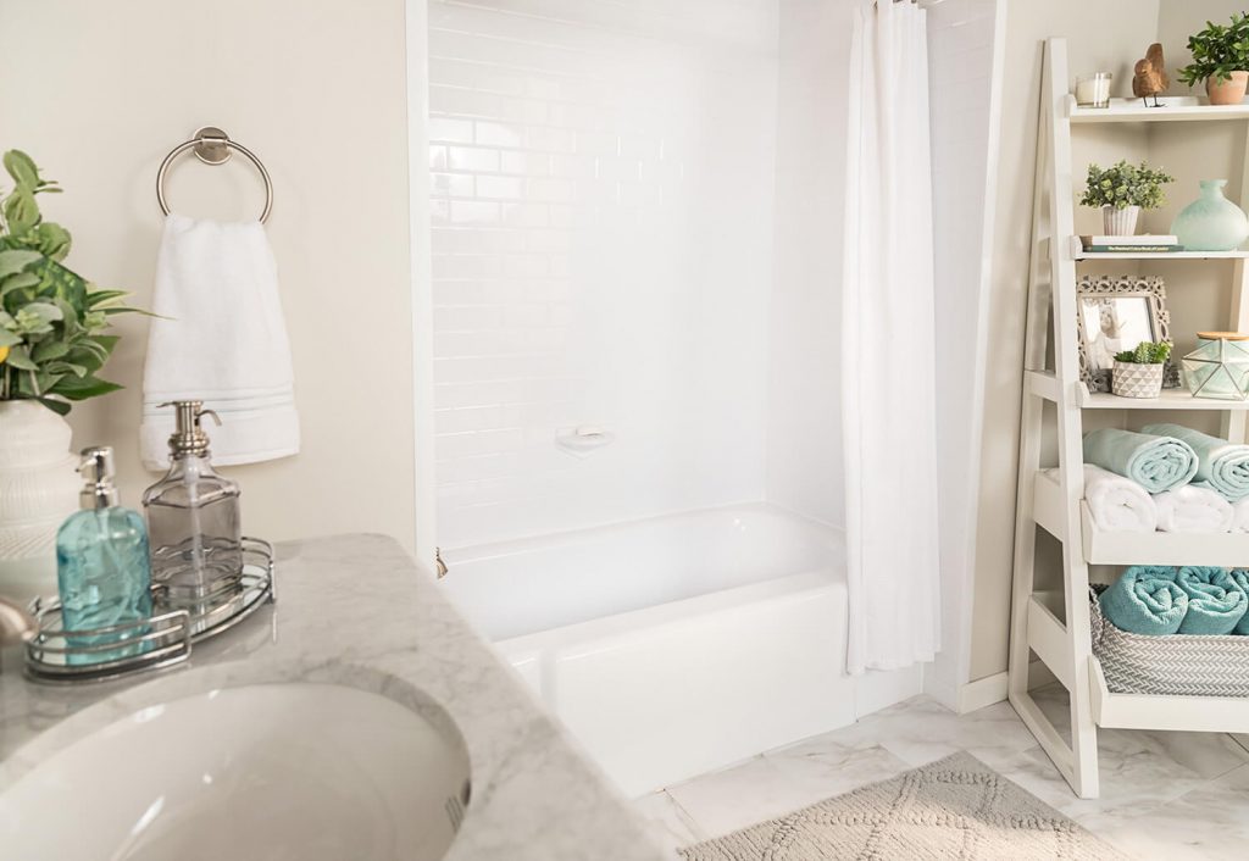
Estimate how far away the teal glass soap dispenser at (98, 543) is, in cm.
84.4
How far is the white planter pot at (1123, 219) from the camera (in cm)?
228.3
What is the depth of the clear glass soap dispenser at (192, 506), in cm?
103.4
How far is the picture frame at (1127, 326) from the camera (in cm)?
240.6
